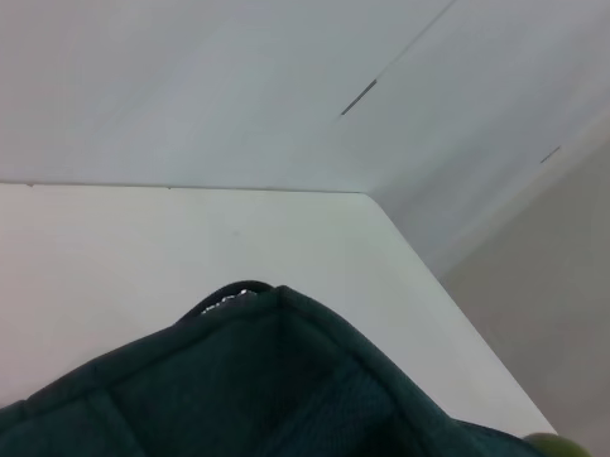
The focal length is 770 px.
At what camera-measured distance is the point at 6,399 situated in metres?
0.374

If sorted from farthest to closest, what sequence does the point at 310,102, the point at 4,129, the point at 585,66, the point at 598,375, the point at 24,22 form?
the point at 598,375
the point at 585,66
the point at 310,102
the point at 4,129
the point at 24,22

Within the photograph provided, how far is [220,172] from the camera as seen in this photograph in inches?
24.71

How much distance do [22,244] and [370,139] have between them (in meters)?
0.401

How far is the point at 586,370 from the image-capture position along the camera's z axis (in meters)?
1.682

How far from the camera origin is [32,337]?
1.342 ft

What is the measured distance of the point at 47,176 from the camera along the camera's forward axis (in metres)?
0.489

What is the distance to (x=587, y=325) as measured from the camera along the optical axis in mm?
1669

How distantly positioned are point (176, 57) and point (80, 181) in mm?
116

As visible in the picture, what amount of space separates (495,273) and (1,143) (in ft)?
4.760

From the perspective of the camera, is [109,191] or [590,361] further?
[590,361]

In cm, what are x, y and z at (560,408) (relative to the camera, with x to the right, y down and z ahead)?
(56.7, 40.0, 172.1)

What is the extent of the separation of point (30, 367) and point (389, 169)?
0.558 m

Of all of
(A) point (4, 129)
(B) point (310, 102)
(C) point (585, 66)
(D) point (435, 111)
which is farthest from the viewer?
(C) point (585, 66)

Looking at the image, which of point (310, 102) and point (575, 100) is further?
point (575, 100)

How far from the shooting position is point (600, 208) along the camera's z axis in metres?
1.646

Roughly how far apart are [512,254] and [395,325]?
3.484ft

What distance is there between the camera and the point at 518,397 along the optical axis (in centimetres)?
82.2

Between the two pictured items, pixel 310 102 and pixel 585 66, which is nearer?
pixel 310 102

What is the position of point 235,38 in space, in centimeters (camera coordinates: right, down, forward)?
(-4.3, -11.9, 47.8)

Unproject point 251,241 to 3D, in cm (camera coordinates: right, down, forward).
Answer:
(-4.4, 1.1, 63.9)

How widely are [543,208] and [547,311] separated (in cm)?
22.7

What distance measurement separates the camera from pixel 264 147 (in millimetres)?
637
